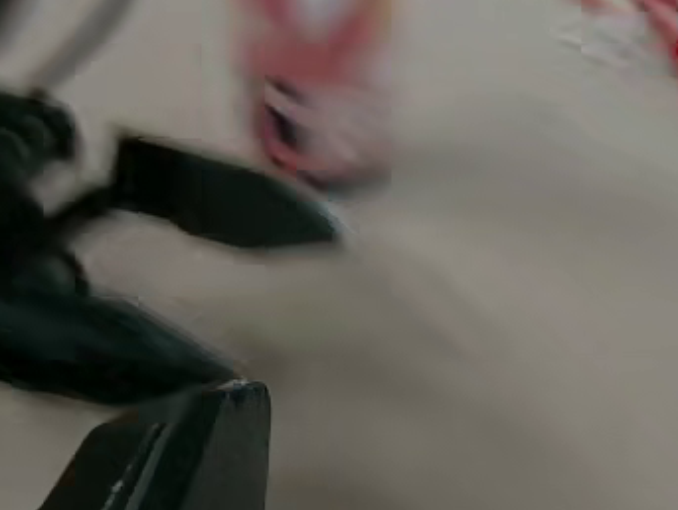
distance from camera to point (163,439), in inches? Depth: 2.9 inches.
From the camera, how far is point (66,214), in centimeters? Approximately 24.8 centimeters.
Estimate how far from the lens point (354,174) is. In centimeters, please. Roughly 37.4 centimeters.
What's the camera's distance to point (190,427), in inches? I'd estimate 3.0 inches.
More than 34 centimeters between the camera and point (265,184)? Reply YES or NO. NO
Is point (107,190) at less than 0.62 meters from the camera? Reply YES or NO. YES
